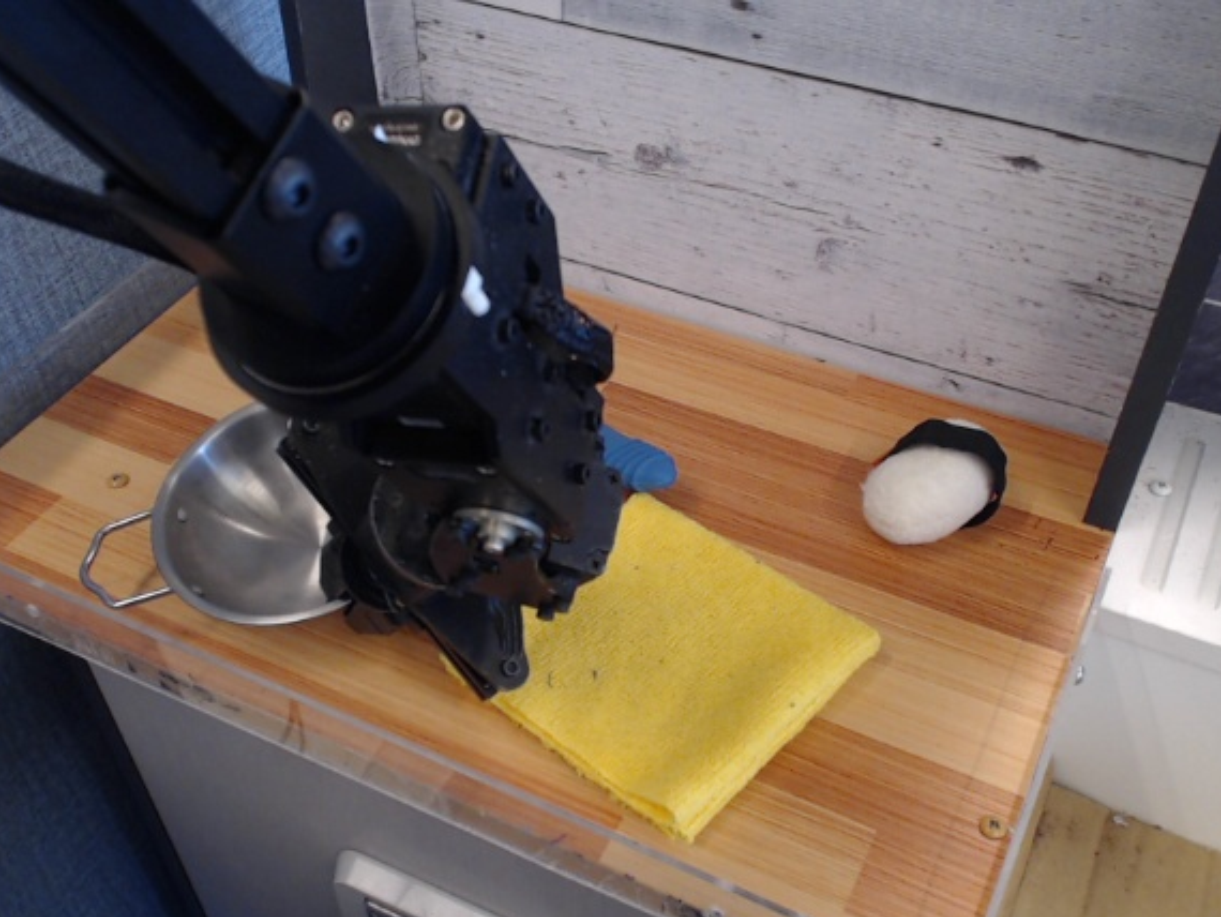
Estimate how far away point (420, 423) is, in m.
0.240
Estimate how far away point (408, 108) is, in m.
0.222
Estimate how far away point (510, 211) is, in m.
0.230
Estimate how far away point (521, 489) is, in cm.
25.0
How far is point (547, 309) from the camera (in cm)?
24.8
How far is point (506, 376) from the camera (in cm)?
23.2
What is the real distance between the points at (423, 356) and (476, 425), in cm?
3.7
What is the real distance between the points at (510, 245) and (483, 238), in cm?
2.4
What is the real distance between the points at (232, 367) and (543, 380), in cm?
6.2
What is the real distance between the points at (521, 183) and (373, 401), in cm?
5.6
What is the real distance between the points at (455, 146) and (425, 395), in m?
0.042
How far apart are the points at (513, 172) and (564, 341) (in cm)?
3.8
